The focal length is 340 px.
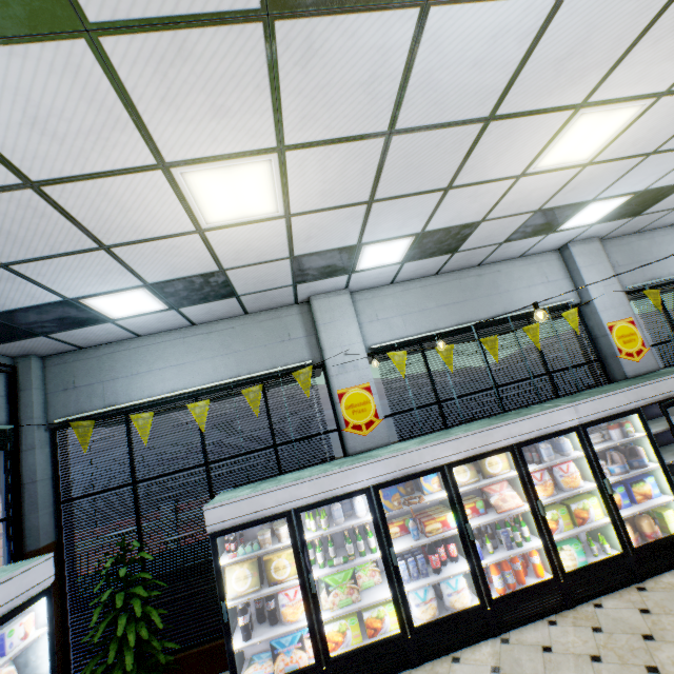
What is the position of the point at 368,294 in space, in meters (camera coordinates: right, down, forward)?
(0.57, -0.78, 6.19)

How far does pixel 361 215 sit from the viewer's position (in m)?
3.78

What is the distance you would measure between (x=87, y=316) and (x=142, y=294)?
0.91m

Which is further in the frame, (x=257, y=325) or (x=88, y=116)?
(x=257, y=325)

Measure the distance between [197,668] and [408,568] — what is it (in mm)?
3242

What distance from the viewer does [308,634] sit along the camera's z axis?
13.3 feet

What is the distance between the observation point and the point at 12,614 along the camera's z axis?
3092mm

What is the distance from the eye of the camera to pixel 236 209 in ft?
10.3

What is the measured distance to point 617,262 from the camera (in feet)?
22.3

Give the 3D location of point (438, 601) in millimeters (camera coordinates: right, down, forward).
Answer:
(1341, 3494, 4445)

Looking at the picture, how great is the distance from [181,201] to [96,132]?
31.4 inches

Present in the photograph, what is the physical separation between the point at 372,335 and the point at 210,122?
4268 millimetres

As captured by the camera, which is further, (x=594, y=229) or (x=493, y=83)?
(x=594, y=229)

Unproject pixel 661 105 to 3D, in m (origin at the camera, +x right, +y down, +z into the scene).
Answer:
(3.14, -2.23, 3.25)

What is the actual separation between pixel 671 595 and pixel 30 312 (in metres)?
8.27

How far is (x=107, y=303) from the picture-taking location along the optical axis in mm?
4285

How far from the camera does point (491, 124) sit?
2.92 metres

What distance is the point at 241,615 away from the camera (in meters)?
3.93

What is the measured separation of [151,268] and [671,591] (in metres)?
7.14

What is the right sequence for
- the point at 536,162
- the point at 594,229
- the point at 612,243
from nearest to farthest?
1. the point at 536,162
2. the point at 594,229
3. the point at 612,243

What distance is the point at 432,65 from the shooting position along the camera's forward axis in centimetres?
225

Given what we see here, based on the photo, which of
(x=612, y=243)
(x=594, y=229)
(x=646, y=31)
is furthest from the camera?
(x=612, y=243)

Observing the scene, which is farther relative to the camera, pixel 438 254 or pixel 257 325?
pixel 257 325
